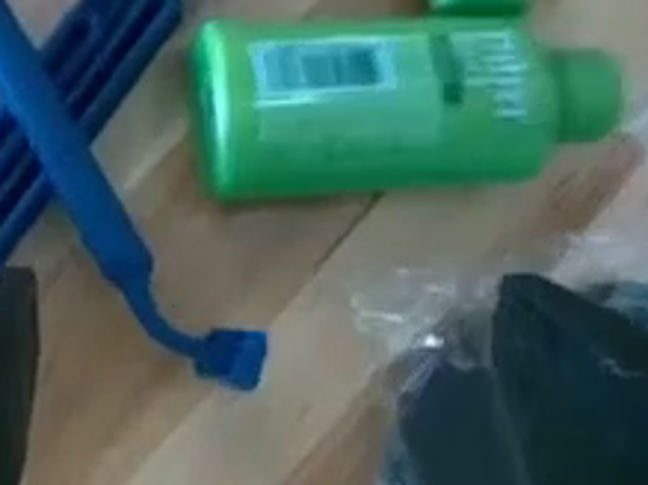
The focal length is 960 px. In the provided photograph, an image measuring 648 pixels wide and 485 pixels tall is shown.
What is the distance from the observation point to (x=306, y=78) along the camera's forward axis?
0.197m

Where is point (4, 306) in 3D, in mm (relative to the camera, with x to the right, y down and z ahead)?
(-32, 6, 92)

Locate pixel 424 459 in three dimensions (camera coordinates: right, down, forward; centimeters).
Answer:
(2.1, 4.7, 22.0)

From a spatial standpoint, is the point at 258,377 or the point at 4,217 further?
the point at 258,377

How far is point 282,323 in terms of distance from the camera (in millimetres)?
218

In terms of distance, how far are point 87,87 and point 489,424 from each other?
0.380 ft

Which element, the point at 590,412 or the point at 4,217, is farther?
the point at 4,217

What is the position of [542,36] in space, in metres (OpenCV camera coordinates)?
(0.054, -0.052, 0.247)

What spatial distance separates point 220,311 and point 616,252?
0.336 ft

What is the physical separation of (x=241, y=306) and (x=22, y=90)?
0.068 meters

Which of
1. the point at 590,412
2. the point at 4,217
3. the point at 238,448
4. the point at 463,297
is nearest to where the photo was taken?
the point at 590,412

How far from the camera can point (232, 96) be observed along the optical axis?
19.1cm

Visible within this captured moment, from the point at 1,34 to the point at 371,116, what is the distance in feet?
0.254

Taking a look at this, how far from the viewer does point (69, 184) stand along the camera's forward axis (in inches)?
7.28

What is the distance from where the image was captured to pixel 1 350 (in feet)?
0.290

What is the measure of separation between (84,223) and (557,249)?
119 millimetres

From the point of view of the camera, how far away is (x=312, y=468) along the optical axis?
0.720 feet

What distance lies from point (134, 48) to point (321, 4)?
0.161ft

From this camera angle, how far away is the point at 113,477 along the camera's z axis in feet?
0.665

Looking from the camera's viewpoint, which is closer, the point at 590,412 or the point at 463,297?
the point at 590,412

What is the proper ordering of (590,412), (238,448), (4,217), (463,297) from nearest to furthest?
(590,412)
(4,217)
(238,448)
(463,297)

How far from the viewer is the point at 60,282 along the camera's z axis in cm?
20.0

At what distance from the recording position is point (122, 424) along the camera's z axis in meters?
0.204
